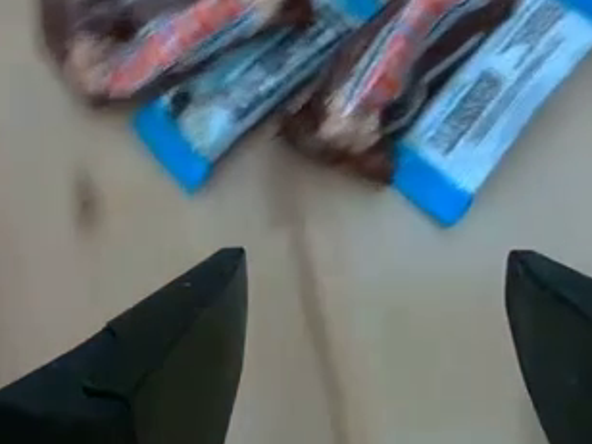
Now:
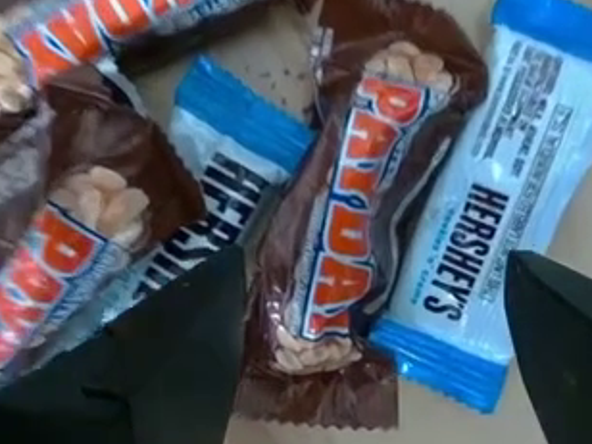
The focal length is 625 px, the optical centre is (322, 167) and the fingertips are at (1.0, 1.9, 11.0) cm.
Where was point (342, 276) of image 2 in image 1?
[384, 78]
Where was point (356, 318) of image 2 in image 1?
[384, 116]
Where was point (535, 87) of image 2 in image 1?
[545, 20]
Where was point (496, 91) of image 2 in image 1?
[519, 16]
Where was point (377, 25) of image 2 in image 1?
out of view
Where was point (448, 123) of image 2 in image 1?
[480, 23]
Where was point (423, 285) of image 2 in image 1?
[430, 128]
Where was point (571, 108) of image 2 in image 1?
[565, 38]
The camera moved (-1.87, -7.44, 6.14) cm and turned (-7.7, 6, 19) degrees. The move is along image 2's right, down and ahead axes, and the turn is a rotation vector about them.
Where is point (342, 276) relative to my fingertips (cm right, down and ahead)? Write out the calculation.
In image 1: (384, 78)
Lens distortion: small
With the camera's turn undone = (384, 78) rotated by (7.7, -6, -19) degrees = (273, -13)
Disparity in y = -13 - 276 = -289 px
Pixels from centre = -13 - 167 = -180 px
Depth = (focal length * move down - pixels from centre * move ahead) / disparity = (625 * (-7.44) - (-180) * 6.14) / (-289) = (-4650 - (-1105.2)) / (-289) = -3544.8 / (-289) = 12.3 cm
Right of the camera = (x - centre x) * depth / focal length = (342 - 322) * 12.3 / 625 = 0.4 cm
Down from the camera = (y - centre y) * depth / focal length = (276 - 167) * 12.3 / 625 = 2.1 cm
From the fingertips = (right, down, depth) - fingertips = (0.4, 2.1, 12.3) - (1.0, 1.9, 11.0) = (-0.6, 0.2, 1.3) cm
Would closing now pinch that exact spot? maybe
